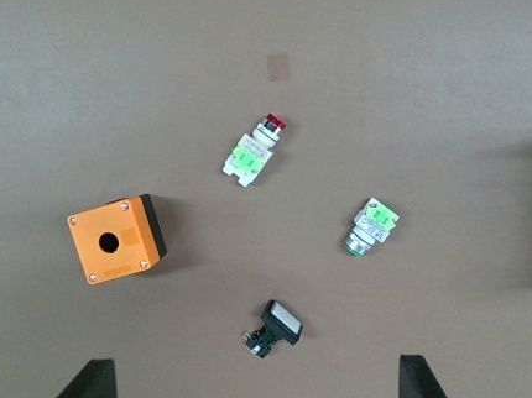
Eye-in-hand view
(1) Does aligning the hand with the orange box at <118, 236> involve moving right?
Solution: nope
(2) how far ahead of the gripper tips is the orange box at <118, 236> along its axis
A rough figure will do.
Solution: approximately 324 mm
